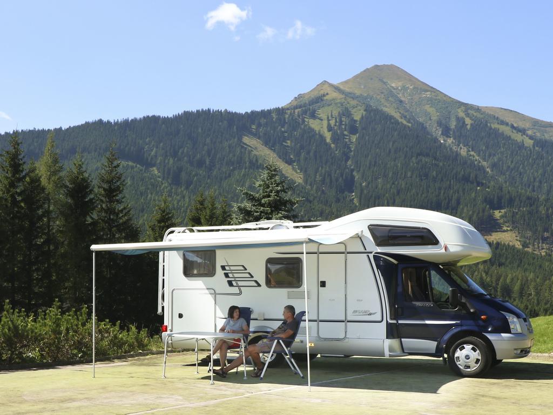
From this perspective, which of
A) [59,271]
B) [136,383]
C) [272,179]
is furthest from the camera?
[59,271]

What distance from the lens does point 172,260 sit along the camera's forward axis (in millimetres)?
13148

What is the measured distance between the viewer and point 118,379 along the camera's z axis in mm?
11141

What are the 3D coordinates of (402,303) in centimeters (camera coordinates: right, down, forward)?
(220, 168, 1134)

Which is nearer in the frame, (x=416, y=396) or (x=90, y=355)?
(x=416, y=396)

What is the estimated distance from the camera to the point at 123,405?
8.50 metres

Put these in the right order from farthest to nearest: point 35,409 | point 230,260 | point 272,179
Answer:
1. point 272,179
2. point 230,260
3. point 35,409

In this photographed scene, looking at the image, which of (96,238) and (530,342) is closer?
(530,342)

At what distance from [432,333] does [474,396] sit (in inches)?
82.4

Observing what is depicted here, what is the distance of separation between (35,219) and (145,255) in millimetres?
8067

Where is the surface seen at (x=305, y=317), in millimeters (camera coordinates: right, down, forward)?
(532, 2023, 11914)

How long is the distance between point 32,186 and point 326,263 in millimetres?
31869

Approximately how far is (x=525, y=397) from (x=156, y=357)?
8672mm

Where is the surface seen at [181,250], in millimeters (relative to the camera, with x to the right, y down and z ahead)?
(-1878, 851, 12820)

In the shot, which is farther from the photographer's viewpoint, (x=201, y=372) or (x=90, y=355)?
(x=90, y=355)

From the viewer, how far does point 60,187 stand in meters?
44.2

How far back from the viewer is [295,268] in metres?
12.1

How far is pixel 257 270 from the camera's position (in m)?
12.4

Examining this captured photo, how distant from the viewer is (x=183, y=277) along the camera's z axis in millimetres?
12969

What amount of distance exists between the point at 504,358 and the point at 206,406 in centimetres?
532

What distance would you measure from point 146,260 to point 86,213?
17.3 feet

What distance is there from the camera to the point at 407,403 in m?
8.58

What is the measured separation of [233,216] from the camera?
103ft
